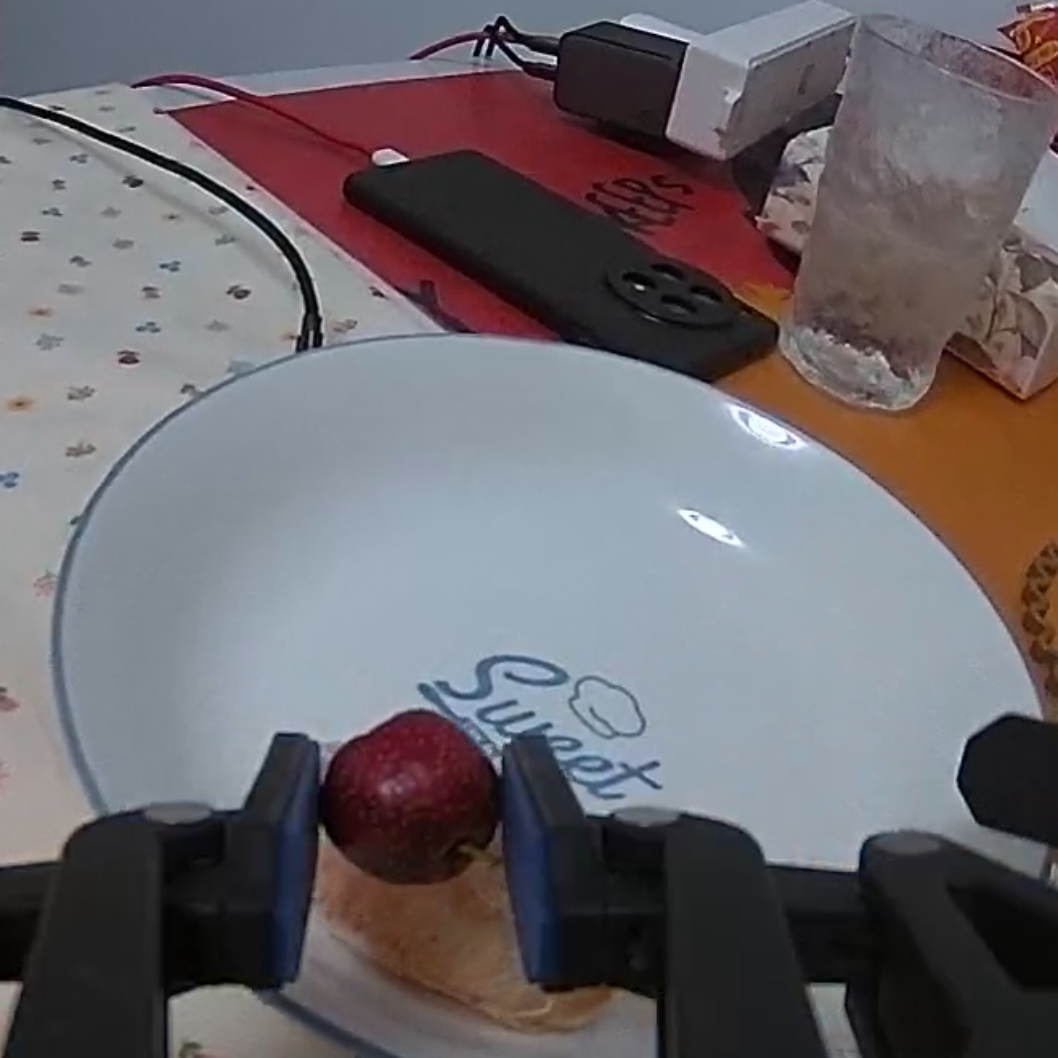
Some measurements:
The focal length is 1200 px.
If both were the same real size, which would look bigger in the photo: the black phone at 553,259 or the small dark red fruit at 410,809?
the small dark red fruit
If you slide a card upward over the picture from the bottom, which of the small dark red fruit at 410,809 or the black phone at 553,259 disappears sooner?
the small dark red fruit
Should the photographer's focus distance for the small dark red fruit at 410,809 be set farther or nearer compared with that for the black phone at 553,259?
nearer
